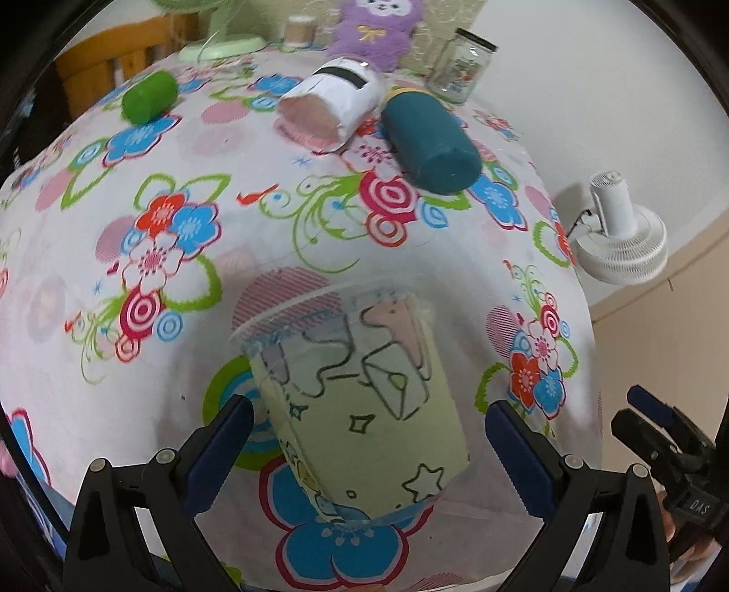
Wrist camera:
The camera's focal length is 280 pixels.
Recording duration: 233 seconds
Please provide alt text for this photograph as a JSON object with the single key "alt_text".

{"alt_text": "A robotic gripper positioned around a decorated cup on a table with a floral covering, with various objects in the background."}

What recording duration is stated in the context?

233 seconds

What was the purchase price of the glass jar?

The photograph cannot show that.

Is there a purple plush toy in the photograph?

Yes, there is a purple plush toy in the photograph.

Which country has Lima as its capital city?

Peru

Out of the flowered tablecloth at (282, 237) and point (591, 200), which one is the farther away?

Point (591, 200).

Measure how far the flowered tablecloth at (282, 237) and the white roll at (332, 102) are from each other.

10.5 centimetres.

